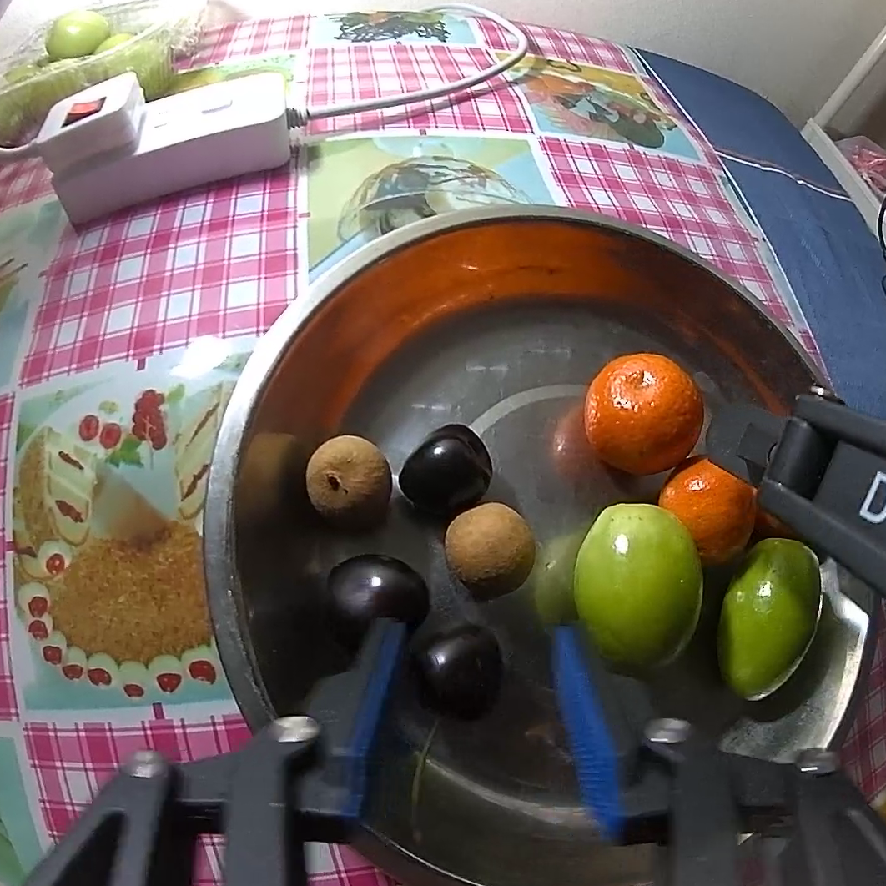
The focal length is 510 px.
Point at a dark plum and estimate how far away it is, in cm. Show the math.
Location: (459, 671)
Edges: (420, 686), (503, 660)
Span in pixels = sqrt((503 - 420)^2 + (686 - 660)^2) = 87 px
Physical span: about 2.3 cm
Distance from the camera = focal length * physical span / span in pixels = 510 * 2.3 / 87 = 13.5 cm
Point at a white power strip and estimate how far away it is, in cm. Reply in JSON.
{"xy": [175, 137], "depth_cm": 14.8}
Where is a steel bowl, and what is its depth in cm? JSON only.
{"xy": [221, 512], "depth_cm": 11.4}
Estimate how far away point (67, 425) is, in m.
0.138
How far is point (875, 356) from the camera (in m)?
0.241
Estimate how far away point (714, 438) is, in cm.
12.6
